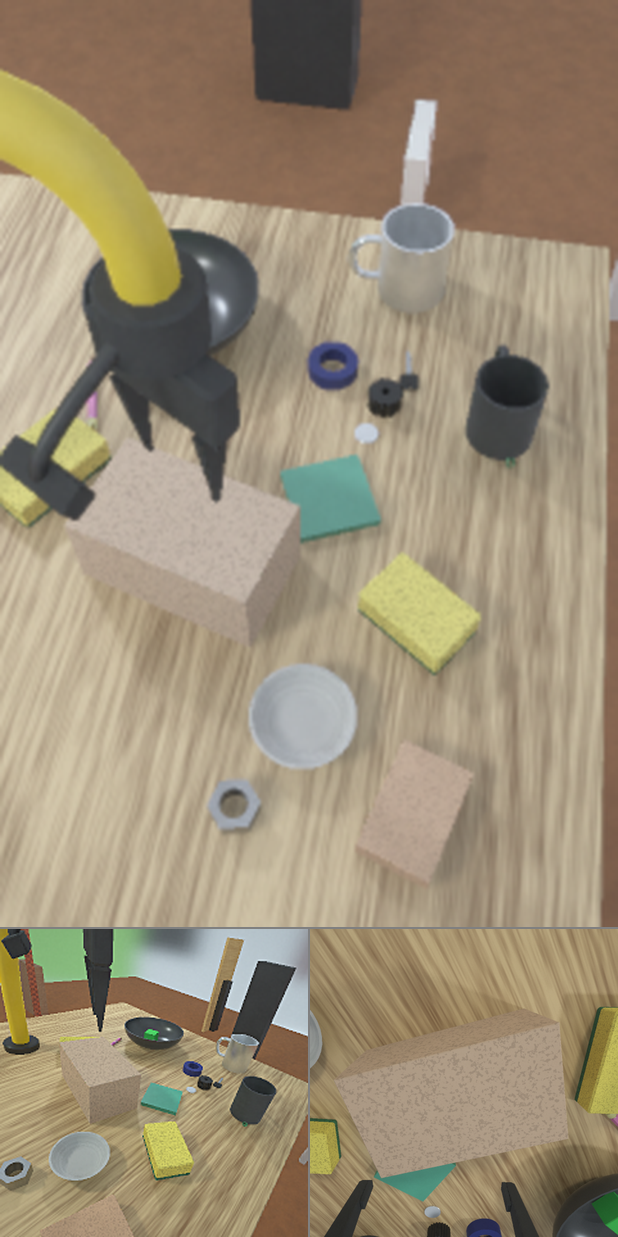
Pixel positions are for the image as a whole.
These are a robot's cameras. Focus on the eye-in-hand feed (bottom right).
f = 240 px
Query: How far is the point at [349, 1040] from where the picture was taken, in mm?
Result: 270 millimetres.
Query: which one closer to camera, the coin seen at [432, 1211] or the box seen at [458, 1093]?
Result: The box.
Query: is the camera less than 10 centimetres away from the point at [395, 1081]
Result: No.
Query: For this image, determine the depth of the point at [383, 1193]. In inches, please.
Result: 14.3 inches.
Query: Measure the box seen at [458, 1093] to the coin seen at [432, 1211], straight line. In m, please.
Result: 0.268 metres.
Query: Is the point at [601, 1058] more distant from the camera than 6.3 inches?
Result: Yes.
